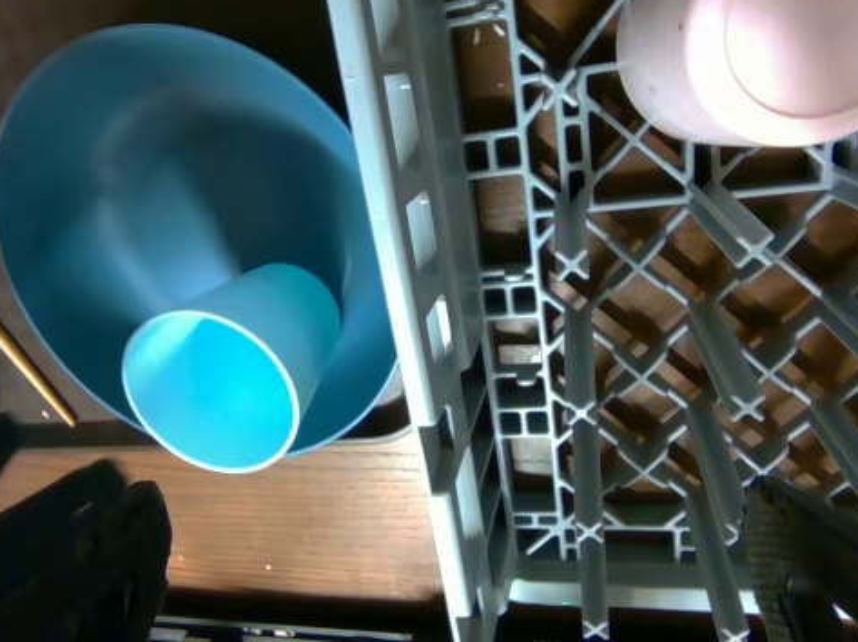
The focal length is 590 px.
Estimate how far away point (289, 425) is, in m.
0.24
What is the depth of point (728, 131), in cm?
14.8
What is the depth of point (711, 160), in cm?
23.5
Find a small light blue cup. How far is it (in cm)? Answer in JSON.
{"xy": [225, 359], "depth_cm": 27.8}
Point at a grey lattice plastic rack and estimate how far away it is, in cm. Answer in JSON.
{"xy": [541, 543], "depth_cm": 32.1}
